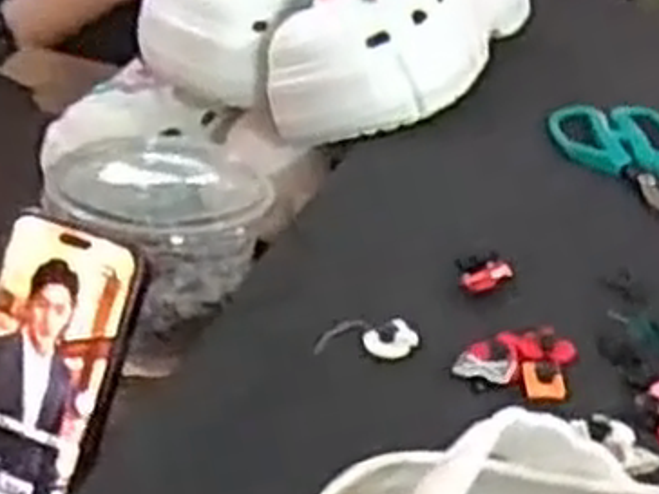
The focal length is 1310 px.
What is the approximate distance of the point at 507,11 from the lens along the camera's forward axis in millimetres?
910

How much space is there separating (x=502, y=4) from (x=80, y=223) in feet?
1.26

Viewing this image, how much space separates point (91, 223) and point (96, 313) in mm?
48

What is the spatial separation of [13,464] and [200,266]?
13.2 centimetres

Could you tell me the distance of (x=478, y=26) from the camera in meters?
0.87

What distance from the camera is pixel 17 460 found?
2.095 feet

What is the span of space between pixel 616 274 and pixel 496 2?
0.29m

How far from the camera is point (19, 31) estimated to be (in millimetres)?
1331

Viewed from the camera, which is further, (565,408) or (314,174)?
(314,174)

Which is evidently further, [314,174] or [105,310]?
[314,174]

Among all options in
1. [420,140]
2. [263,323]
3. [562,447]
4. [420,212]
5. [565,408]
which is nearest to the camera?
[562,447]

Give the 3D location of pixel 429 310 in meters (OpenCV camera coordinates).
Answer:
(0.050, 0.031, 0.644)

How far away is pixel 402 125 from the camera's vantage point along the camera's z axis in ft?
2.67

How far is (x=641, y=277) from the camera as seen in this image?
2.234 ft

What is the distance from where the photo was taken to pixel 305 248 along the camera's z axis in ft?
2.35

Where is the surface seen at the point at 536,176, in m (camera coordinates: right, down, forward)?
(0.123, -0.042, 0.770)

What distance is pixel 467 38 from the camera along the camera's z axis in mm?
852

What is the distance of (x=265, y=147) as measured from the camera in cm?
87.4

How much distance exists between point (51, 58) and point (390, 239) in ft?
1.67

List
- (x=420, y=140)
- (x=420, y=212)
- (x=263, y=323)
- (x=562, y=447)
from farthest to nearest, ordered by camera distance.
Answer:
(x=420, y=140) > (x=420, y=212) > (x=263, y=323) > (x=562, y=447)

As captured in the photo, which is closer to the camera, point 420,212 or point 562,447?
point 562,447

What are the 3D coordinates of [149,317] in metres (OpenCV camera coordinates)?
(-0.090, 0.036, 0.667)

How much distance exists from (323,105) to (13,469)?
11.75 inches
